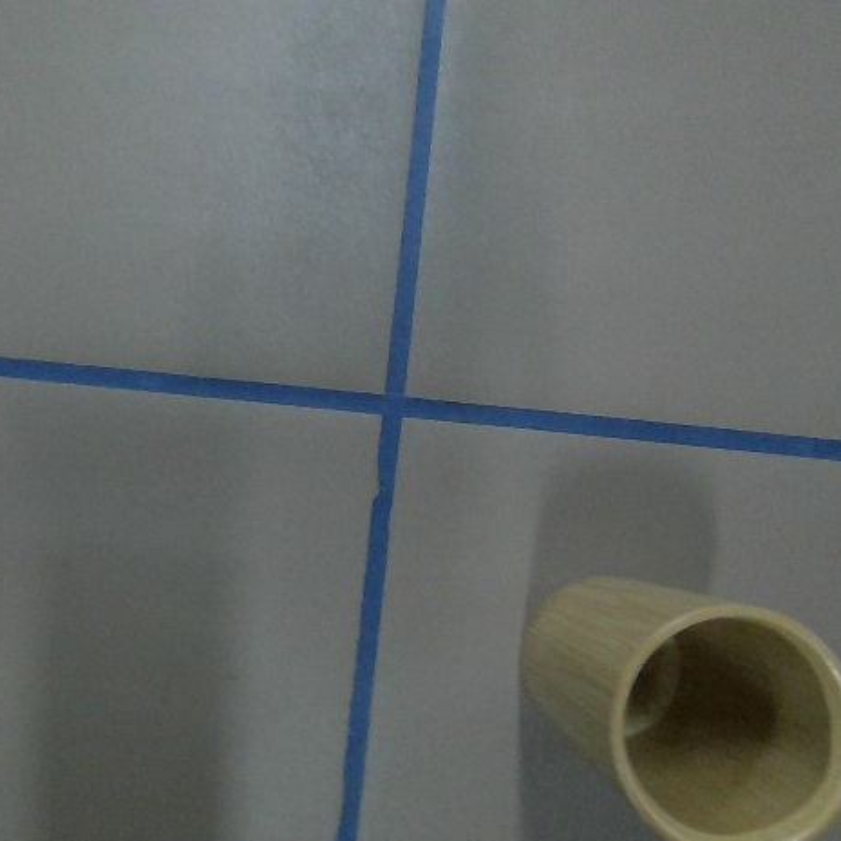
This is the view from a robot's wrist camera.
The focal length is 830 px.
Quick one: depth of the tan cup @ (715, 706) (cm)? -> 36.2 centimetres.
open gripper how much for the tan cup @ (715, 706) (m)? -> 0.086 metres.
